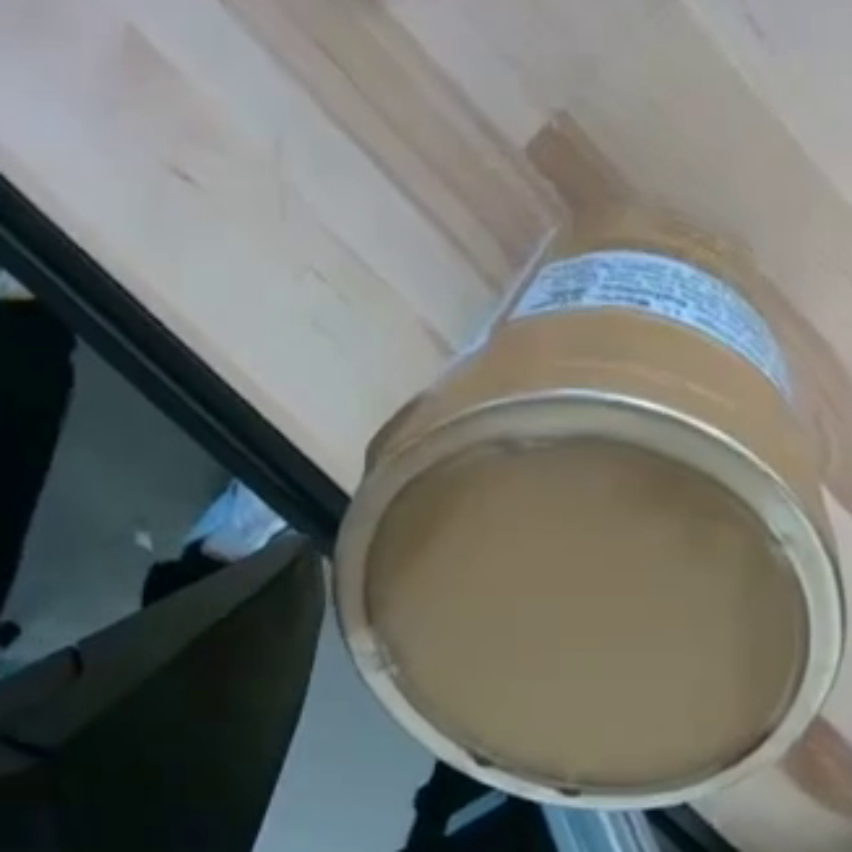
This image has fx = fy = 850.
Lining my fingers up with the tan-capped can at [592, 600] takes a sideways move of 0.6 centimeters left.
